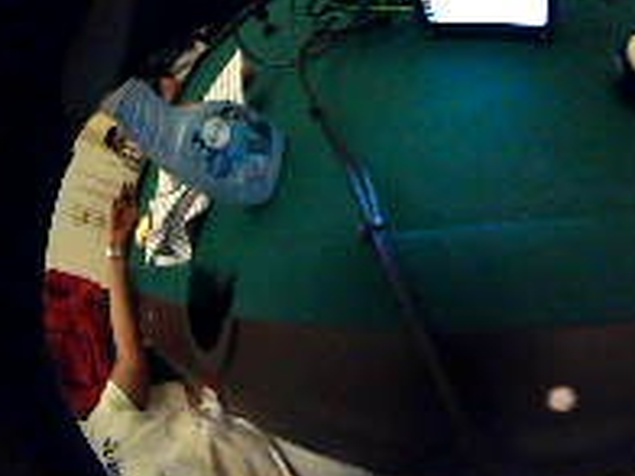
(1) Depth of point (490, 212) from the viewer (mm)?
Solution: 140
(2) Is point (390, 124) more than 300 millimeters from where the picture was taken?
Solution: Nope
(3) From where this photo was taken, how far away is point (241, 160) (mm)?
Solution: 250
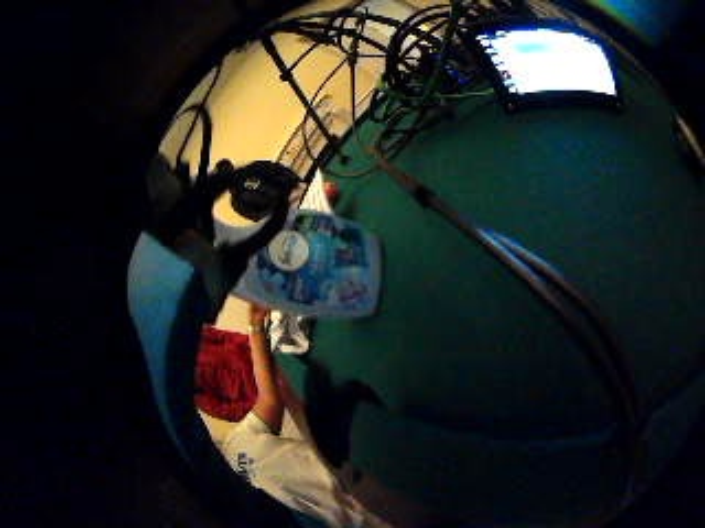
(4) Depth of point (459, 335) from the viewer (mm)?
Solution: 105
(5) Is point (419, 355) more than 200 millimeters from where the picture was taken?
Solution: Nope
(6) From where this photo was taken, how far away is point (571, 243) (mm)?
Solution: 72
